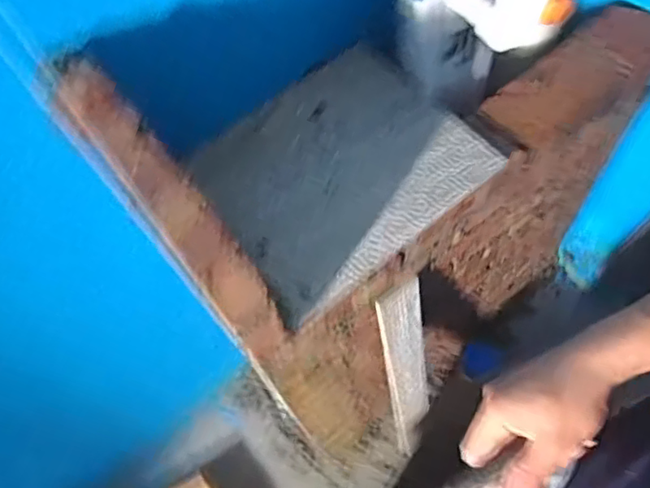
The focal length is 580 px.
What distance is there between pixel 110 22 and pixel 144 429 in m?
0.90

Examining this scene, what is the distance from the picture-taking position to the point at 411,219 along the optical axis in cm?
73.2

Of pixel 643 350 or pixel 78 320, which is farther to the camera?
pixel 78 320

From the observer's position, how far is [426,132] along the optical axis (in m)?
0.79

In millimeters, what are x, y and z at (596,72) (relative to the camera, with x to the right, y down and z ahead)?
(407, -256, 847)

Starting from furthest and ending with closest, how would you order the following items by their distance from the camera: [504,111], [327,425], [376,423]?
1. [376,423]
2. [327,425]
3. [504,111]

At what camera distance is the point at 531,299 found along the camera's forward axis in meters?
1.52

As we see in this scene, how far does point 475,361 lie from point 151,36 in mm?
1068

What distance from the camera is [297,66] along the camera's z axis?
3.018 feet

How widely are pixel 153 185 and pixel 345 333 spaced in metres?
0.37

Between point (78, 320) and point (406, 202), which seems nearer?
point (406, 202)

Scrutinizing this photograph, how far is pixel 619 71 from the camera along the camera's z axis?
85.3cm

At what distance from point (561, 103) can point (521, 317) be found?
81.3 cm

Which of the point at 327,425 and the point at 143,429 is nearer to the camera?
the point at 327,425

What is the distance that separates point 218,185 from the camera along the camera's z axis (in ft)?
2.49

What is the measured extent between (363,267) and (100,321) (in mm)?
828

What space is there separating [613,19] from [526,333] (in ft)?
2.74

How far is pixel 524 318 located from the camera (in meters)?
1.50

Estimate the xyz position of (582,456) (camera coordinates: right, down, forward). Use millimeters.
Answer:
(204, 168, 448)

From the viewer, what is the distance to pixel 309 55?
902 millimetres

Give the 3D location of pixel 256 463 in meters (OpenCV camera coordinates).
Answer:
(-0.166, 0.534, 1.436)

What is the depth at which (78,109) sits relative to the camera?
555 mm

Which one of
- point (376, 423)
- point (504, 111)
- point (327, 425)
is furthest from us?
point (376, 423)
